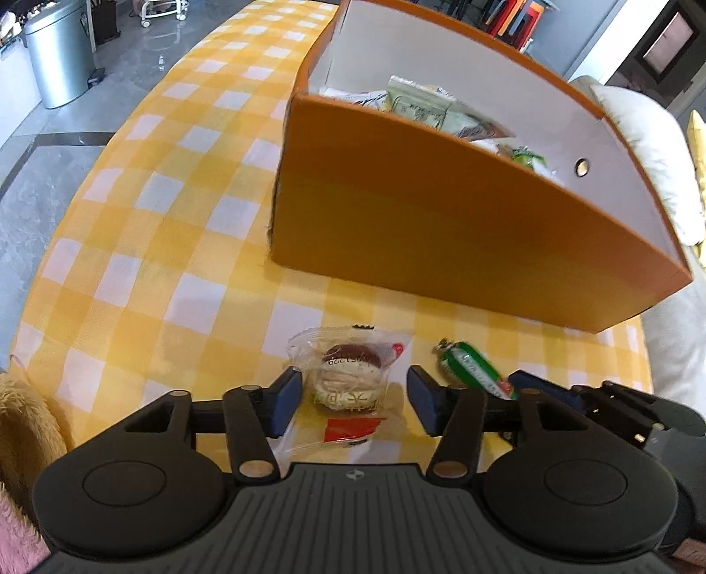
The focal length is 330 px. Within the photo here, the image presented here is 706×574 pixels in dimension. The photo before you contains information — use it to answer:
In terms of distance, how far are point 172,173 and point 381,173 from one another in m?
0.161

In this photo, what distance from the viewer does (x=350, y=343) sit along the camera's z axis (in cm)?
14.7

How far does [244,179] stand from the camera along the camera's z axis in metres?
0.208

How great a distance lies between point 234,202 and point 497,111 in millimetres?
271

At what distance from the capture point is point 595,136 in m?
0.258

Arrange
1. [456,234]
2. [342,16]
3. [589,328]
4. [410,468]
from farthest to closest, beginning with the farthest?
[589,328] > [342,16] > [456,234] > [410,468]

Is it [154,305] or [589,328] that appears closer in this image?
[154,305]

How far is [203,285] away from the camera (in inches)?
6.75

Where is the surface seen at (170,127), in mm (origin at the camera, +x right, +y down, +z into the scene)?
(-149, -136, 210)

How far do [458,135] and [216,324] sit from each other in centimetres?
20.3

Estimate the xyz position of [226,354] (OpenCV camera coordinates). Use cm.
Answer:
(-6.7, 3.0, 16.1)

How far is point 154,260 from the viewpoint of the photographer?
0.551 feet

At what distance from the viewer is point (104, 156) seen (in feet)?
0.614

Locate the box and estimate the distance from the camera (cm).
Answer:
(463, 230), 14.3 cm

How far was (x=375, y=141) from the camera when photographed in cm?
10.6

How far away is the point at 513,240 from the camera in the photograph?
0.145 m

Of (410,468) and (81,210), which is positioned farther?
(81,210)

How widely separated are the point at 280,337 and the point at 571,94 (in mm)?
350
